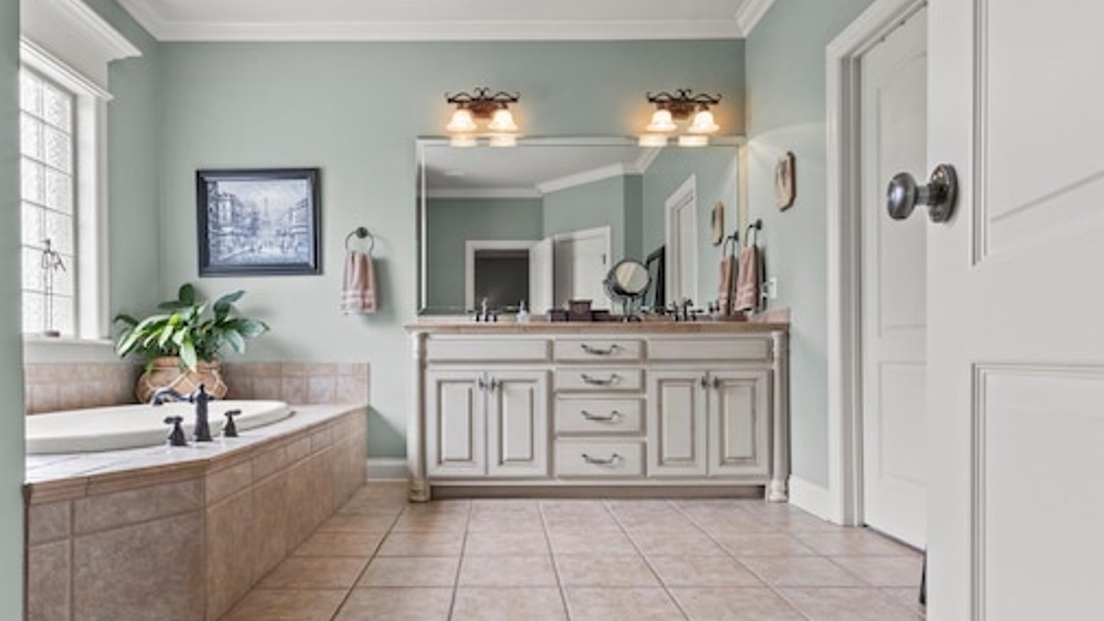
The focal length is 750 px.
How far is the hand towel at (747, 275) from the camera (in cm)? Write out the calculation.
Edges: (752, 245), (746, 312)
True size ≈ 32.8 cm
Size in pixels = √((752 − 746)² + (312 − 245)²) = 67 px
Depth = focal length × true size ÷ size in pixels = 750 × 32.8 ÷ 67 = 367.2 cm
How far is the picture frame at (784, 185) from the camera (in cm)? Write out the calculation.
Edges: (785, 152), (787, 211)
True size ≈ 25.9 cm
Size in pixels = √((787 − 785)² + (211 − 152)²) = 59 px
Depth = focal length × true size ÷ size in pixels = 750 × 25.9 ÷ 59 = 329.2 cm
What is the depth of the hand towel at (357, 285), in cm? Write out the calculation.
Edges: (359, 250), (359, 314)
True size ≈ 33.2 cm
Size in pixels = 314 − 250 = 64 px
Depth = focal length × true size ÷ size in pixels = 750 × 33.2 ÷ 64 = 389.1 cm
